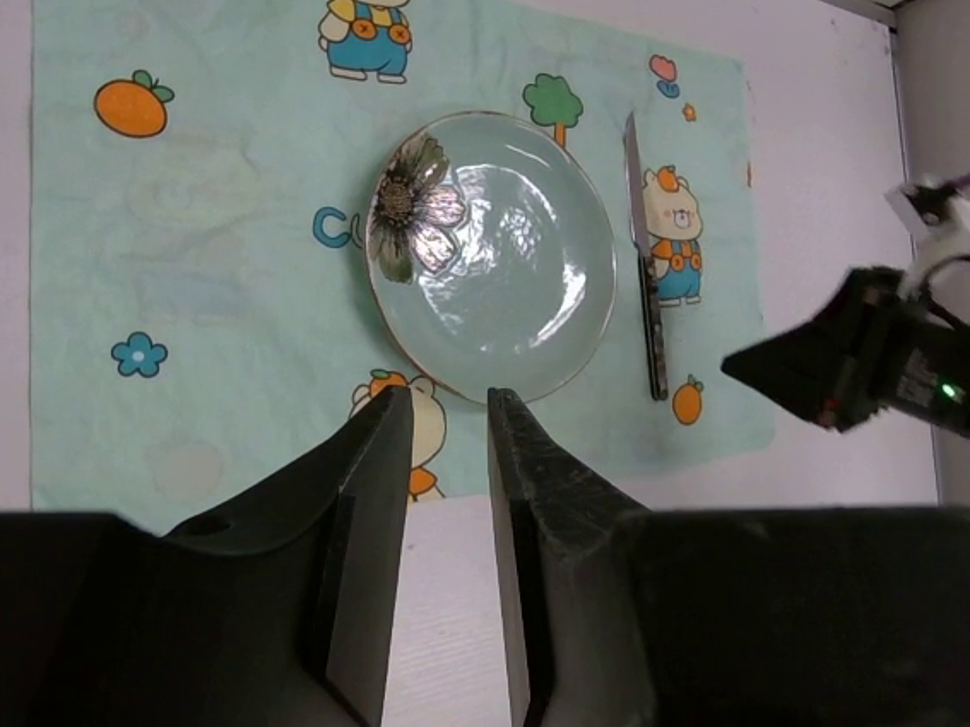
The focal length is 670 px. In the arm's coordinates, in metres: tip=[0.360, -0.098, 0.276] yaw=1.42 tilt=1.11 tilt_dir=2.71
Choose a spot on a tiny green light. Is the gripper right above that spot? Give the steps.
Tiny green light: pixel (946, 392)
Where the gripper would land: (233, 416)
Offset right in the picture ≈ 0.331 m
Offset up in the picture ≈ 0.011 m
Picture right, in the arm's axes = (cos(yaw), sin(yaw)) = (cos(1.42), sin(1.42)) = (0.150, 0.989)
Picture up, in the arm's axes = (-sin(yaw), cos(yaw)) = (-0.989, 0.150)
Move = offset right × picture right + offset up × picture up = 0.331 × (0.150, 0.989) + 0.011 × (-0.989, 0.150) = (0.039, 0.329) m
Target = tip + move = (0.360, -0.098) + (0.039, 0.329) = (0.399, 0.231) m
Distance to move = √(0.039² + 0.329²) = 0.331 m
Lined up (within 0.02 m)? 0.331 ≥ 0.02, so no
